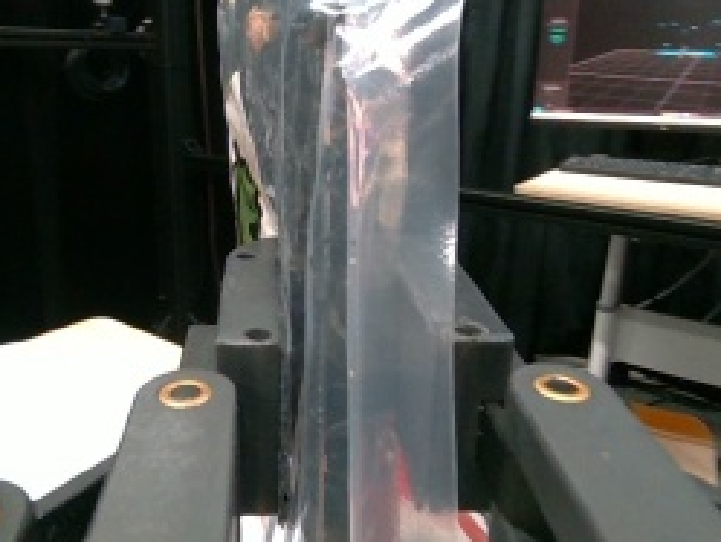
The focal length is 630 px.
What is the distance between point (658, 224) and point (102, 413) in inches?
35.58

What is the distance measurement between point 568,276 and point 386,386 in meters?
2.15

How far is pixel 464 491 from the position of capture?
0.08 metres

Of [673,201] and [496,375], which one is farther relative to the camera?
[673,201]

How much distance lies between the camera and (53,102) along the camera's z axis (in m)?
1.28

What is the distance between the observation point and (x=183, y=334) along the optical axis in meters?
1.67

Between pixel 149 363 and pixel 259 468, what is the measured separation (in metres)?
0.61

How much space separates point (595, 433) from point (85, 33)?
1444 millimetres

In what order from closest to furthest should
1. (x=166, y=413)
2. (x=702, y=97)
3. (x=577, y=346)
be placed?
(x=166, y=413)
(x=702, y=97)
(x=577, y=346)

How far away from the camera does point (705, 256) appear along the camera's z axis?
1.83m

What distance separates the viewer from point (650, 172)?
1.41 m

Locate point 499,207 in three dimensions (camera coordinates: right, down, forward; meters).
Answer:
(0.254, -0.120, 1.214)

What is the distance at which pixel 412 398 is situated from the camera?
2.95 inches

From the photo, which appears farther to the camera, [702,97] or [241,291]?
[702,97]

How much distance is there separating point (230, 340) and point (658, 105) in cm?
161.6

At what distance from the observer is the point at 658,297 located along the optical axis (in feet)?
6.19

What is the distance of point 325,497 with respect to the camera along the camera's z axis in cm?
7.7

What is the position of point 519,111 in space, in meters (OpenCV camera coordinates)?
(0.463, -0.473, 1.920)

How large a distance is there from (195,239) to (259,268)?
5.134ft

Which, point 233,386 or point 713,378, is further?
point 713,378

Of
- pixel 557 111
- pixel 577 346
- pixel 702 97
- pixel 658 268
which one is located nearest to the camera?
pixel 702 97

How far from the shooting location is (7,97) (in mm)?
1184

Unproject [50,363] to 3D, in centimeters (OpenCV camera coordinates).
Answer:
(-32.4, 9.8, 62.7)
